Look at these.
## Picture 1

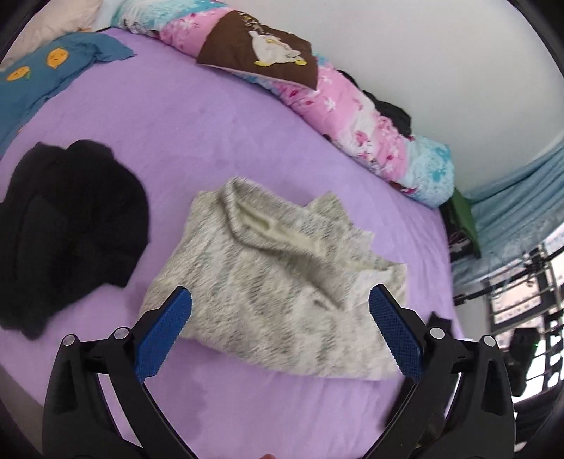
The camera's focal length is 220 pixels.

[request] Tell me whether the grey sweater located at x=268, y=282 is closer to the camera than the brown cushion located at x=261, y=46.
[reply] yes
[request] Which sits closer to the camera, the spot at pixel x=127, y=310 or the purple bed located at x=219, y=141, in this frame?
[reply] the spot at pixel x=127, y=310
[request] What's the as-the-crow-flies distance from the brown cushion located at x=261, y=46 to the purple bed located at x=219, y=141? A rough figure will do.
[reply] about 45cm
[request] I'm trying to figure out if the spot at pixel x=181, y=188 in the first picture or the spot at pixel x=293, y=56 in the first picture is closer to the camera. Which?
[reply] the spot at pixel x=181, y=188 in the first picture
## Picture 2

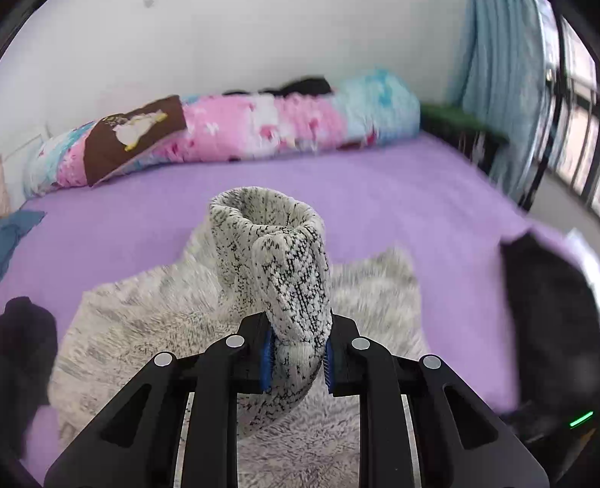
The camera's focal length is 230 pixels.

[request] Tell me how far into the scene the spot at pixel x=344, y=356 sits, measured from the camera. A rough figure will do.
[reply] about 7cm
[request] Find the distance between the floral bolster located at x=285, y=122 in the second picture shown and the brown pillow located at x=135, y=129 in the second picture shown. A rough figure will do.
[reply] about 54cm
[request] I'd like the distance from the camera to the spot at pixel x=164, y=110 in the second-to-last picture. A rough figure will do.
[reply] about 44cm
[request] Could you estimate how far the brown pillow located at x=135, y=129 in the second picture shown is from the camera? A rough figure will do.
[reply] about 60cm
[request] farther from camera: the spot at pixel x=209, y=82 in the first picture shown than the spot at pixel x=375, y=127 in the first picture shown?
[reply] no
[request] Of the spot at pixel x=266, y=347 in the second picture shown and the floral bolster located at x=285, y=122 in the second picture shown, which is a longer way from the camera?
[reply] the floral bolster located at x=285, y=122 in the second picture shown
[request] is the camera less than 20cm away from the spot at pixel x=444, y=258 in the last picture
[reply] no
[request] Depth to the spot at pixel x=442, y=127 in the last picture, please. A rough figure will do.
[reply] about 75cm
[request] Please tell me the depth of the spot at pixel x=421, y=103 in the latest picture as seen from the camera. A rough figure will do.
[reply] about 94cm
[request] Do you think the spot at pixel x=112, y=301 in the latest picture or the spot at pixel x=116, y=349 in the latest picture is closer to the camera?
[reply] the spot at pixel x=116, y=349 in the latest picture
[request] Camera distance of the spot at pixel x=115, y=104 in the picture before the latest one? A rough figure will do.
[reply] about 36cm
